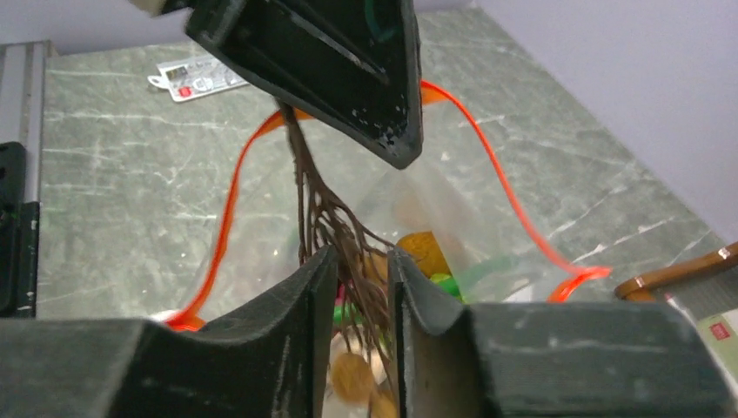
[request] Looking at this photo, what's the depth of the card at <196, 80>?
[reply] 19.6 inches
[request] Range to the point at <562, 119>?
[reply] 21.7 inches
[request] Which one is more distant from the lens: the point at <311, 30> or the point at <331, 163>?
[reply] The point at <331, 163>
[request] am i right that the point at <134, 237> is further from camera than the point at <292, 370>
Return a boolean.
[reply] True
[request] The point at <693, 207> — depth?
[reply] 18.8 inches
